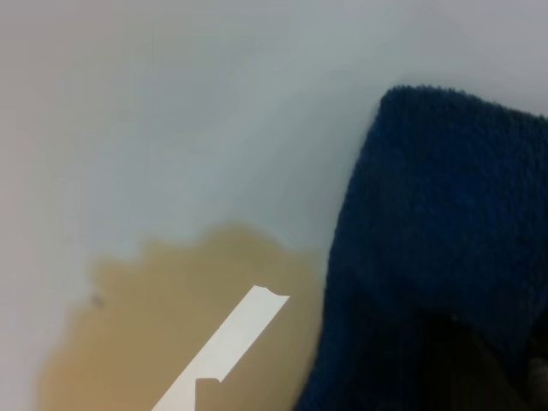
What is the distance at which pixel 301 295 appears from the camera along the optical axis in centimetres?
13.0

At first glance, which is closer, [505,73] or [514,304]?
[514,304]

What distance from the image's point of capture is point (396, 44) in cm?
13.7

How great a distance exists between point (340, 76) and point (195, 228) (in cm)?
5.4

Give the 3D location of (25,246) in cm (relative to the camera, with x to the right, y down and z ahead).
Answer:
(-6.0, 0.9, 13.0)

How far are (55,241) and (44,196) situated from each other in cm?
1.2

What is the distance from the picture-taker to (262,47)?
0.448ft

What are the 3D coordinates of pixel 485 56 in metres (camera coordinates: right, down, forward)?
(0.056, -0.040, 0.137)

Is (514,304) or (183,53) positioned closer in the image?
(514,304)

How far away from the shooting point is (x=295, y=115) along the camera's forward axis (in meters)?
0.135

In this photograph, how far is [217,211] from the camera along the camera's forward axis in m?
0.132

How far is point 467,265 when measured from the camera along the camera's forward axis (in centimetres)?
12.0

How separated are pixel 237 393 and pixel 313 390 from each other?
18mm

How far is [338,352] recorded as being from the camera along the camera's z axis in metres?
0.125

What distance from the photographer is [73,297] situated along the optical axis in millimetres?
129

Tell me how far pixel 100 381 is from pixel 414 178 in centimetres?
9.0

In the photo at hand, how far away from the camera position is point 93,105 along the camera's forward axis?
13.4cm

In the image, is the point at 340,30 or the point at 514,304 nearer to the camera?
the point at 514,304

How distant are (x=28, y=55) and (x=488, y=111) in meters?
0.117

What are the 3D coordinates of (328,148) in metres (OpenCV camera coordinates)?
(0.015, -0.016, 0.134)

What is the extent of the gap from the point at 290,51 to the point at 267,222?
0.045 m
